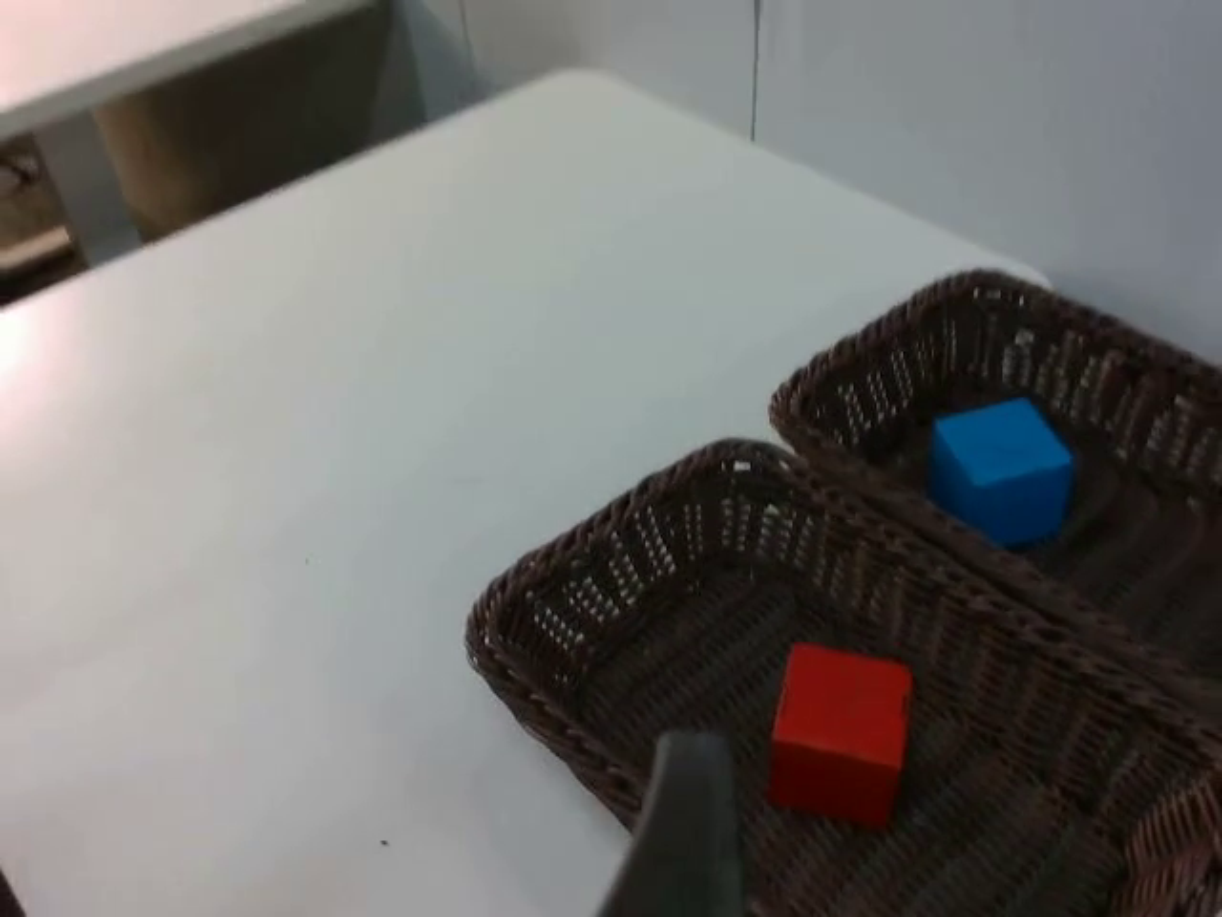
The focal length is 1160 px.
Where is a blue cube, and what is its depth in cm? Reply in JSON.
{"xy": [999, 467], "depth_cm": 55.5}
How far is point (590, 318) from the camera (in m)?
0.777
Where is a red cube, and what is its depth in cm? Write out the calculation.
Location: (842, 715)
Edge pixels: (823, 814), (858, 655)
Span in pixels = √((858 − 823)² + (814 − 655)²) = 163 px
Physical span ≈ 6.7 cm
Depth = focal length × physical span / span in pixels = 1160 × 6.7 / 163 = 47.7 cm
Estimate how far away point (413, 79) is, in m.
1.293
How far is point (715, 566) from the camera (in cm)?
58.9
